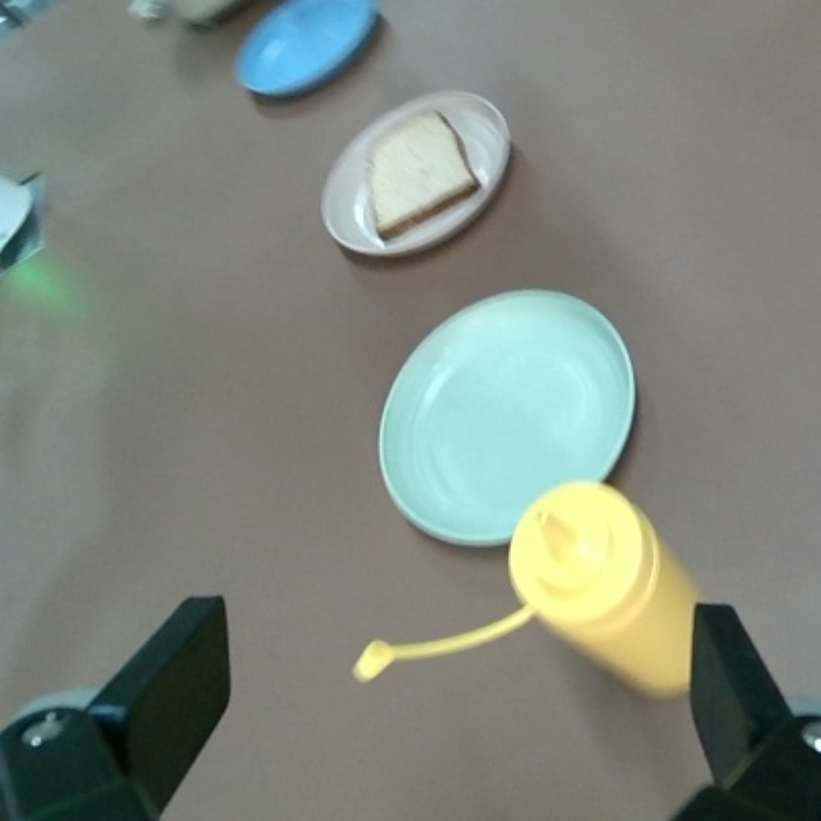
**Please indicate whether the yellow squeeze bottle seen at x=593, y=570 is to the right or left of the gripper jaws in the image.**
right

**Gripper fingertips to the mint-green plate seen at x=511, y=403, straight line: more than 32 cm?**
yes

**is the mint-green plate seen at x=511, y=403 farther from the camera than the yellow squeeze bottle or closer? one word please**
farther

**The yellow squeeze bottle won't move. To reach it, does the mint-green plate seen at x=511, y=403 go up or down in the image?**
down

